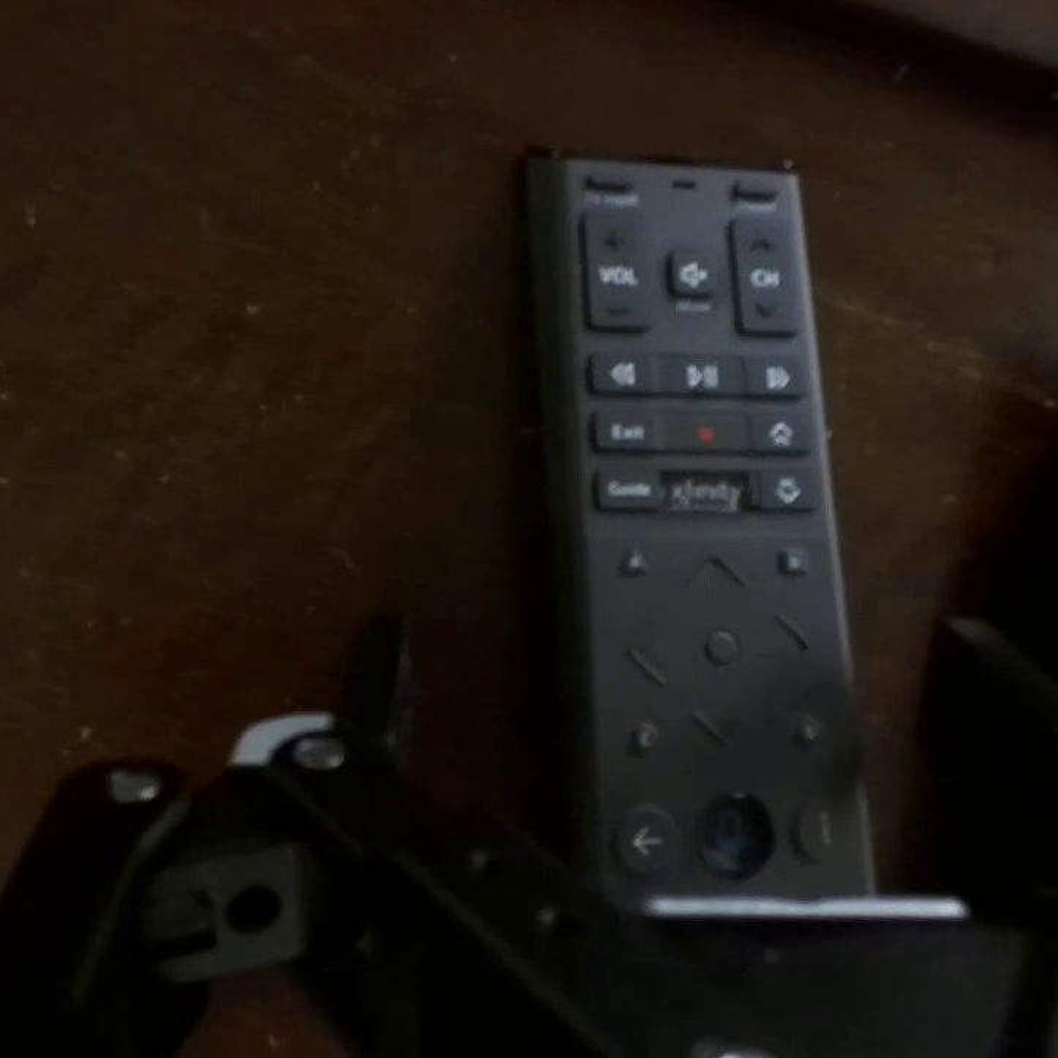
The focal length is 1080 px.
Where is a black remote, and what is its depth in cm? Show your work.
Pixel: (706, 535)
Edge pixels: (553, 539), (834, 515)
Span in pixels = √((834 - 553)² + (539 - 515)²) = 282 px
Real span ≈ 4.4 cm
Distance = focal length × real span / span in pixels = 1080 × 4.4 / 282 = 16.9 cm
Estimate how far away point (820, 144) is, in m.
0.197
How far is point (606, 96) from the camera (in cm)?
19.0
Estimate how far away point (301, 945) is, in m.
0.118
